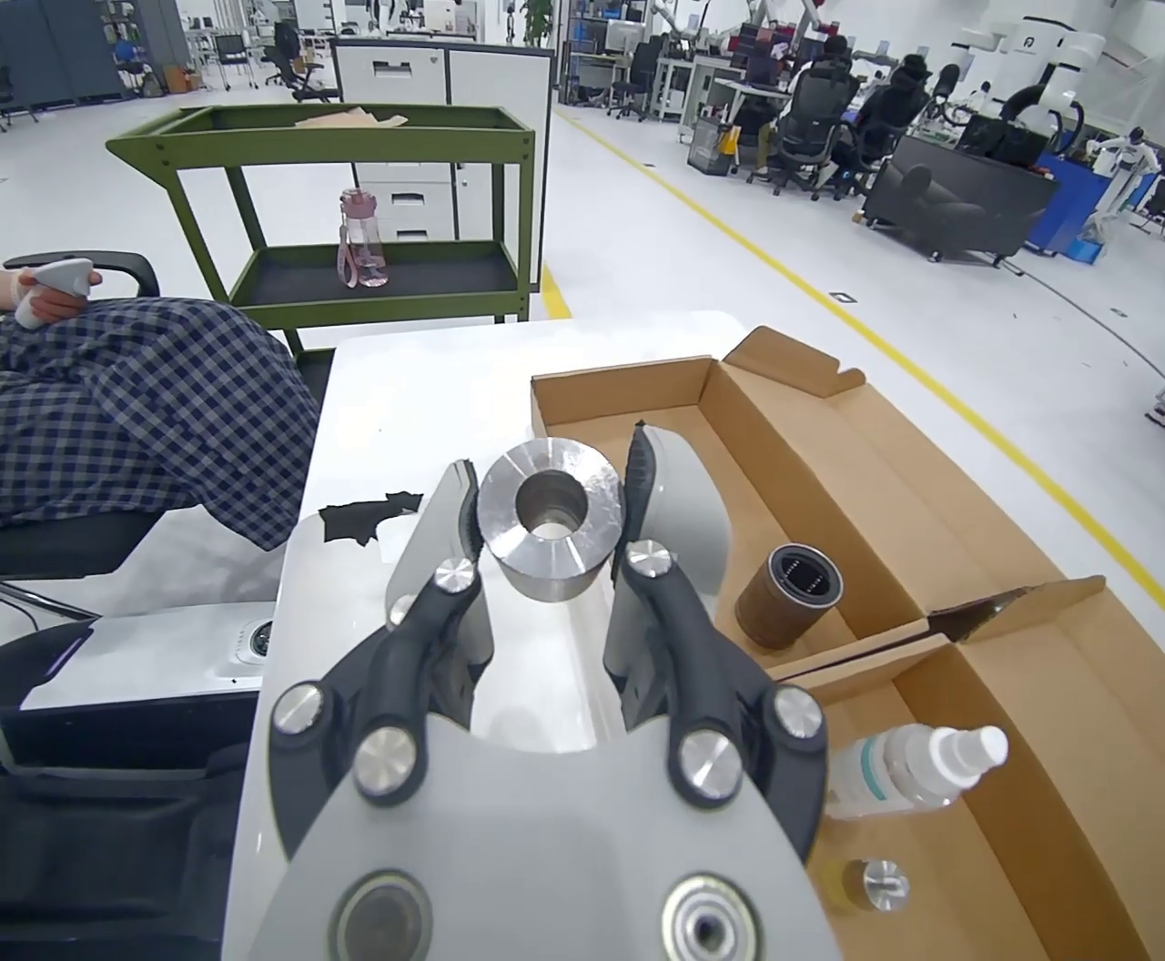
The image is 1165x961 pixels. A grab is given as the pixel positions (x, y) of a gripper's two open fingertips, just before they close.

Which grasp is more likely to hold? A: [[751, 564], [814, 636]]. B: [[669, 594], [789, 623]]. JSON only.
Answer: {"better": "A", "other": "finger_hits_object"}

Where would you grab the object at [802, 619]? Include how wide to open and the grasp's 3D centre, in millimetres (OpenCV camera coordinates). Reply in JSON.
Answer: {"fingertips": [[747, 560], [832, 631]], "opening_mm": 75, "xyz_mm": [163, 99, 319]}

